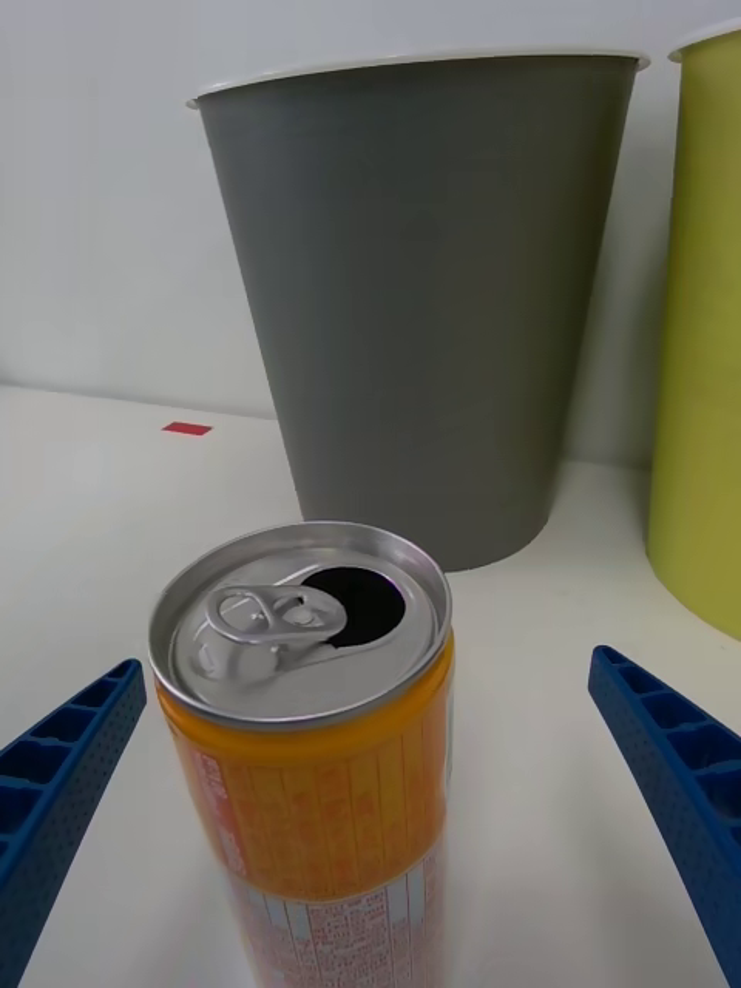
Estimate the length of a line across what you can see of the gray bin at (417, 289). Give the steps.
True size: about 22.2 cm
Edge pixels: (418, 62), (444, 566)
Apparent size = sqrt((444 - 418)^2 + (566 - 62)^2) = 505 px
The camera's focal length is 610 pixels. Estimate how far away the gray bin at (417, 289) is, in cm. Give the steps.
Depth = focal length * true size / apparent size = 610 * 22.2 / 505 = 26.8 cm
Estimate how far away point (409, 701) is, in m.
0.09
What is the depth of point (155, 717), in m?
0.25
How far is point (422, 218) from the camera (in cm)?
22.9
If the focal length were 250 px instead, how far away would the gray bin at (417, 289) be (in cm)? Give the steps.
Depth = focal length * true size / apparent size = 250 * 22.2 / 505 = 11.0 cm
